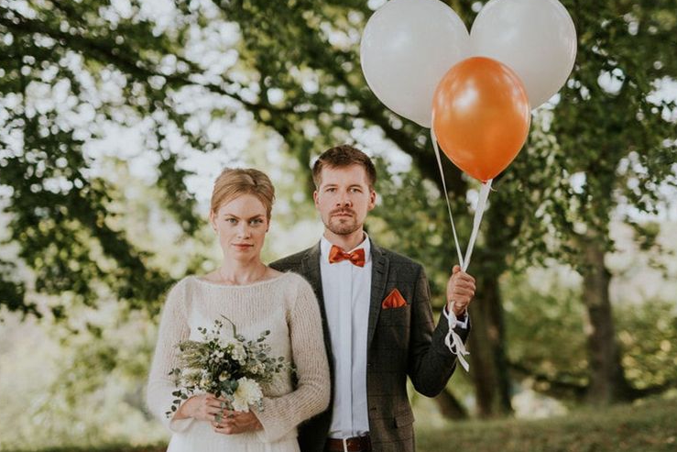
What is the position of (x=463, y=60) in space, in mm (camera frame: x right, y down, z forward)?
(587, -779, 3641)

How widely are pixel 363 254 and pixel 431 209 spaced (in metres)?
6.46

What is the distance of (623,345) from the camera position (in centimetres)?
1946

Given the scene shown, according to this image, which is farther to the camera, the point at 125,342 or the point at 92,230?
the point at 125,342

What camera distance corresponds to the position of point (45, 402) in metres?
17.0

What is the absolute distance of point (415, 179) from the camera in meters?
9.94

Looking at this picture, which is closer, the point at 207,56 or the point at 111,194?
the point at 111,194

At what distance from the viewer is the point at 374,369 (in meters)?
3.29

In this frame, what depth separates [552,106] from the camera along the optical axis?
744cm

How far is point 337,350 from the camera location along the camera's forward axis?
10.9 feet

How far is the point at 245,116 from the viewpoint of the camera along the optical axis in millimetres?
10312

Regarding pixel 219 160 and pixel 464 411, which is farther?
pixel 464 411

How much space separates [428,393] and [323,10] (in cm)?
812

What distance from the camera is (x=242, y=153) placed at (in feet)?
31.1

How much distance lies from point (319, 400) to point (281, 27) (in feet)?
17.4

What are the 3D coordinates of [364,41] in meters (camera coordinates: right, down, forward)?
(0.13, -0.95, 3.94)

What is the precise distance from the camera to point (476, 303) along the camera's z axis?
13.1 metres

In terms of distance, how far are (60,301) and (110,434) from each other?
14333 millimetres

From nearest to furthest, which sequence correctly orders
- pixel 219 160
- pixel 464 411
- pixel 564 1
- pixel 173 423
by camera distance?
pixel 173 423, pixel 564 1, pixel 219 160, pixel 464 411

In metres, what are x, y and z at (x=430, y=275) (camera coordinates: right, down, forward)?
(1.16, 0.63, 9.77)

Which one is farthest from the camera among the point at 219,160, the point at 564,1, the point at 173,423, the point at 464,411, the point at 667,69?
the point at 464,411

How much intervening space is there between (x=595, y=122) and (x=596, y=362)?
7.91 meters

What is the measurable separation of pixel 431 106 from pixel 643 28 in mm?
7484
